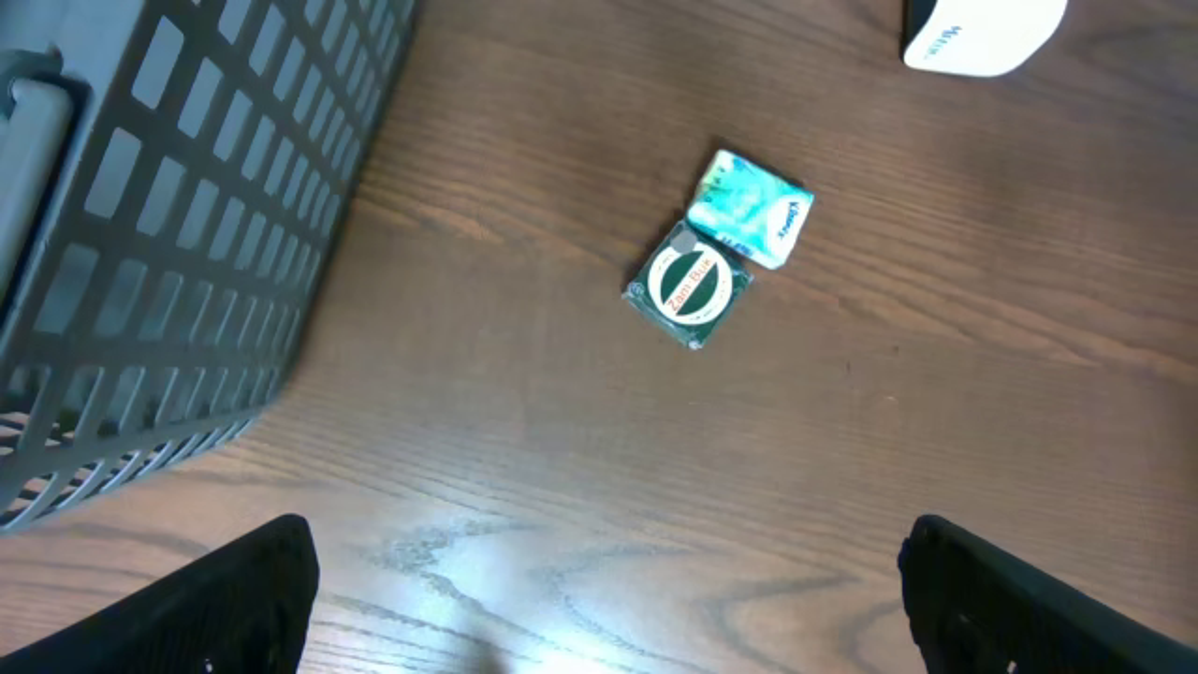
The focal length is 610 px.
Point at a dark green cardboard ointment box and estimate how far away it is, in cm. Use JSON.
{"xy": [684, 291], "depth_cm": 40.0}
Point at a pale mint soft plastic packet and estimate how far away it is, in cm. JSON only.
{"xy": [751, 208], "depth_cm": 40.1}
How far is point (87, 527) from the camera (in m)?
0.383
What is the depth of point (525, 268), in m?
0.419
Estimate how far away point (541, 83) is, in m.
0.432
